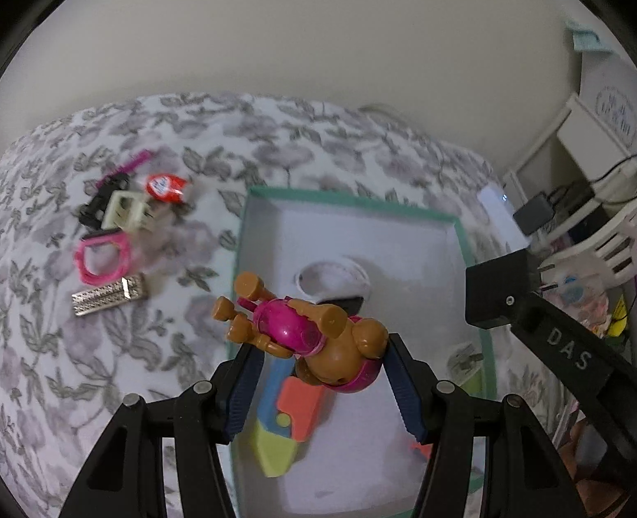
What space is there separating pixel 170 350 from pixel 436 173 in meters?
0.39

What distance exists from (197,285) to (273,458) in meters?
0.15

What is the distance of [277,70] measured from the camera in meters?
0.33

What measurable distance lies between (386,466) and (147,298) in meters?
0.25

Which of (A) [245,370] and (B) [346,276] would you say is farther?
(B) [346,276]

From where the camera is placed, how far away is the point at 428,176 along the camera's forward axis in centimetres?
32.6

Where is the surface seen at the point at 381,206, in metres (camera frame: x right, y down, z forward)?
(0.063, -0.053, 0.245)

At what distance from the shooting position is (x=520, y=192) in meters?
0.41

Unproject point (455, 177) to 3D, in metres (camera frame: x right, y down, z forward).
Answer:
(0.218, -0.134, 0.348)

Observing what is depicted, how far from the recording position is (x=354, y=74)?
1.103ft

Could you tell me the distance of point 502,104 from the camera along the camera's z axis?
32.5 cm

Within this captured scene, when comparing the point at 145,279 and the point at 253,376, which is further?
the point at 145,279

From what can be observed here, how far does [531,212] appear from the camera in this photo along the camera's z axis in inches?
10.39

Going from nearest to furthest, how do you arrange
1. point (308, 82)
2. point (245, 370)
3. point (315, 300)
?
point (245, 370) < point (315, 300) < point (308, 82)

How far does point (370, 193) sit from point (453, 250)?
11.7 centimetres

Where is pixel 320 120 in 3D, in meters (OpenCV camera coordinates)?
(0.002, -0.203, 0.332)

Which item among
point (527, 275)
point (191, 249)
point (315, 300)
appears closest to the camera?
point (527, 275)

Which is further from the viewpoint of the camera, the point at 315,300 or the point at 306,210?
the point at 306,210

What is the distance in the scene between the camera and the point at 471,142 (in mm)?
417

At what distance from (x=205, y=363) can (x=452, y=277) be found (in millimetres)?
255

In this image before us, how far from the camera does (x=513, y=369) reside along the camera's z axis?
216mm

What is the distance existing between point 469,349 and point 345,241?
14.8 cm

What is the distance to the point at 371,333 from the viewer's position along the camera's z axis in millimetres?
94
